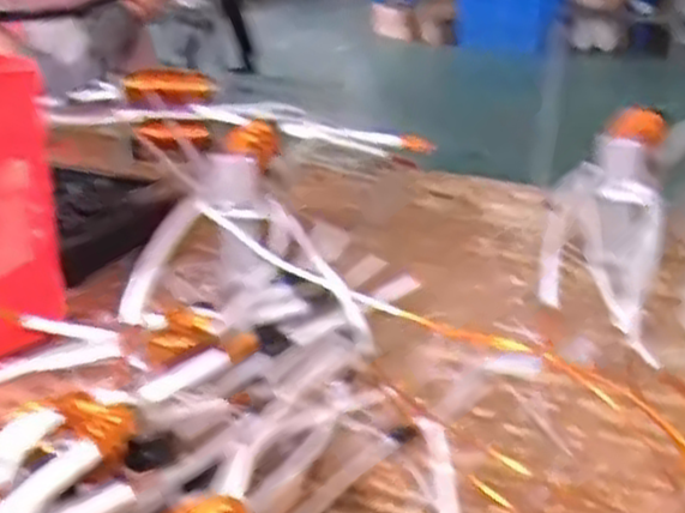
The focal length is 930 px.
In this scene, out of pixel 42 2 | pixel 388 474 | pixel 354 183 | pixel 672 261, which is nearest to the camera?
pixel 388 474

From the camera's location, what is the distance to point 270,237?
3.325 feet

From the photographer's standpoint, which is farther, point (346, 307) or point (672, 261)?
point (672, 261)

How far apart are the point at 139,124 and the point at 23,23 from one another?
16.53 inches

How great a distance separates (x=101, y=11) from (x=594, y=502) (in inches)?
56.23

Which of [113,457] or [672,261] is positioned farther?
[672,261]

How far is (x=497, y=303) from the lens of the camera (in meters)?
1.04

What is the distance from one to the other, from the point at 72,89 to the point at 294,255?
816 millimetres

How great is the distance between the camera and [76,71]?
1.64 m

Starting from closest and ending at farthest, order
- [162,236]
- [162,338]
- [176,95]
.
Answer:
[162,338], [162,236], [176,95]

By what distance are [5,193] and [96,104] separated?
691mm

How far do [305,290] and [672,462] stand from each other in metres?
0.38

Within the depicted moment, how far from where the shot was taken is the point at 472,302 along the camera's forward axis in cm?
102.9

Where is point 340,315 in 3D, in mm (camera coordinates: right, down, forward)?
(-2, 59, 932)

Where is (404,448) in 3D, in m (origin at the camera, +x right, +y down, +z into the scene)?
(0.051, 0.157, 0.761)

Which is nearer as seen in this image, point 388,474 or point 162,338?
point 388,474

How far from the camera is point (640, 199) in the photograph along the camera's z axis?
109.0 cm

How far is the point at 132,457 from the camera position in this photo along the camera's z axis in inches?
25.79

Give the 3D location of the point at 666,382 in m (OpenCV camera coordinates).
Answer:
(0.303, 0.119, 0.873)

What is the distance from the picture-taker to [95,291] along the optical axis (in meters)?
1.05

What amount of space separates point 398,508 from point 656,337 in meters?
0.40

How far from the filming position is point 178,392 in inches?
29.19

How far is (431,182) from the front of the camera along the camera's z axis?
52.69 inches
